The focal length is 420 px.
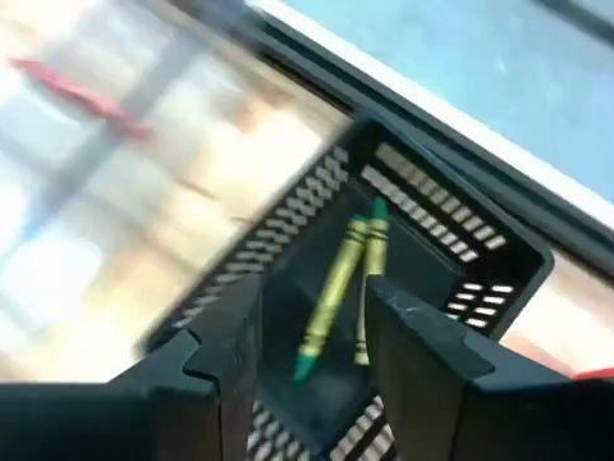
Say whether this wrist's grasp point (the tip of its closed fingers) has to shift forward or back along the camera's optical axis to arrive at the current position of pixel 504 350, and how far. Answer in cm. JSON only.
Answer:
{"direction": "back", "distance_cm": 3.8}

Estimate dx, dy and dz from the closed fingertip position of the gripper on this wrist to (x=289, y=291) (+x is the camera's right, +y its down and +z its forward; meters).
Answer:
(-0.014, 0.015, 0.121)

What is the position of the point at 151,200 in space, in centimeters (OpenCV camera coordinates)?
(-9.2, -1.8, 24.2)

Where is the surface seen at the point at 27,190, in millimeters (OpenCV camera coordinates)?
(-167, -24, 238)

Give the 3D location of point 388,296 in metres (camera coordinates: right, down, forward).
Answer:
(0.018, 0.015, 0.093)

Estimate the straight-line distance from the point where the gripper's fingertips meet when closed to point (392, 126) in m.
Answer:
0.119

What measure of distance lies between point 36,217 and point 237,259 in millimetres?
135

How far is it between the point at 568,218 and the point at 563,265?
28mm

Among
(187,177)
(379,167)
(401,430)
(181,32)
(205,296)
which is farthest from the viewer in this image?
(181,32)

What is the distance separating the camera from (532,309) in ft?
0.791

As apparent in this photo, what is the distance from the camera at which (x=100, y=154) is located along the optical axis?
245 millimetres

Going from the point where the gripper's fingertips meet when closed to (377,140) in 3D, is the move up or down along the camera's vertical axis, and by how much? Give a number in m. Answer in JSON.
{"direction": "up", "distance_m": 0.063}

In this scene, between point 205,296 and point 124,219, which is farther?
point 124,219

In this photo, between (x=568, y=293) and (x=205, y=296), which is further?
(x=568, y=293)

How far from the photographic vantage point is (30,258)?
230 mm

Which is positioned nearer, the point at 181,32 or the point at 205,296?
the point at 205,296

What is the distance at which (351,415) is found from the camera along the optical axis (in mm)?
218

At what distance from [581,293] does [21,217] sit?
0.327m

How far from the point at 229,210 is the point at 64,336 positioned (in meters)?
0.115

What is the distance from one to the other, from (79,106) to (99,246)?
3.57 inches

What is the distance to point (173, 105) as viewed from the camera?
0.255 meters

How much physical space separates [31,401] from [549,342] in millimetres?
263

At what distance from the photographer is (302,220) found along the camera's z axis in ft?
0.743

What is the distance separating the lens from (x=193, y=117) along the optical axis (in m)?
0.254

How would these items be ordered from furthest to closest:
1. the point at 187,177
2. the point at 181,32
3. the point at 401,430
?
the point at 181,32 > the point at 187,177 > the point at 401,430

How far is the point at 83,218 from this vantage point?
237 millimetres

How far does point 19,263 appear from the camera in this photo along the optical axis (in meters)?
0.229
